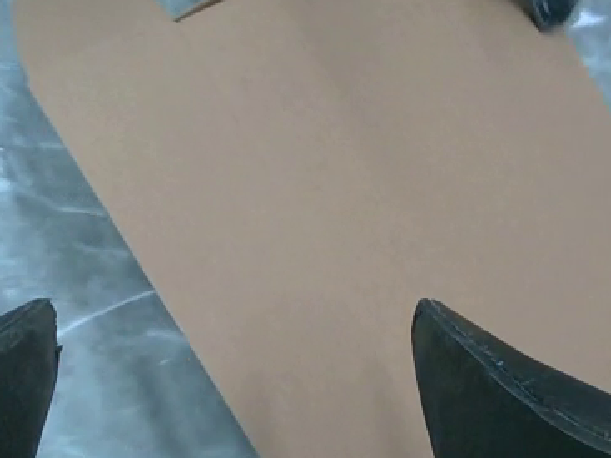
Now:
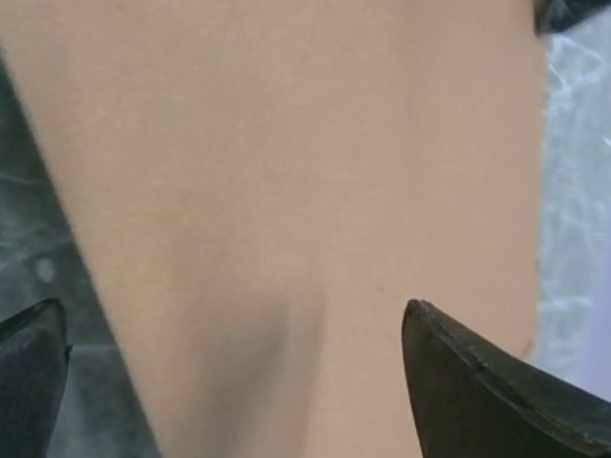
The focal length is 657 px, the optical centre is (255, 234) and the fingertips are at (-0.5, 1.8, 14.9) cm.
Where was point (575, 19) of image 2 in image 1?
[563, 7]
